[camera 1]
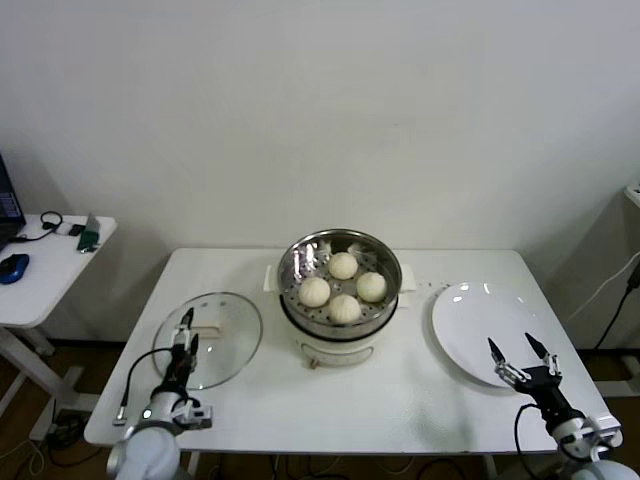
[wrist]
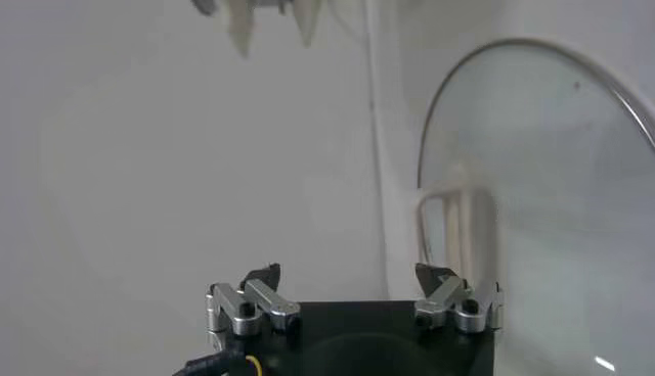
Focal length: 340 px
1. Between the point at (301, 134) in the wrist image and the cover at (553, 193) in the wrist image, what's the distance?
16.9 inches
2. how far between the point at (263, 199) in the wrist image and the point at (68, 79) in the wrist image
14.0 inches
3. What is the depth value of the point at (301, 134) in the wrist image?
22.8 inches
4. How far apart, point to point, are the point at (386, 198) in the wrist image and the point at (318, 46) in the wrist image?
11.1 inches
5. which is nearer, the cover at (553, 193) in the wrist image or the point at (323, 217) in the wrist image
the cover at (553, 193) in the wrist image
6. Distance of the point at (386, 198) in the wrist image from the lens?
22.4 inches
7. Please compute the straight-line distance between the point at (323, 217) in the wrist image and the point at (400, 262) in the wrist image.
6.1 inches
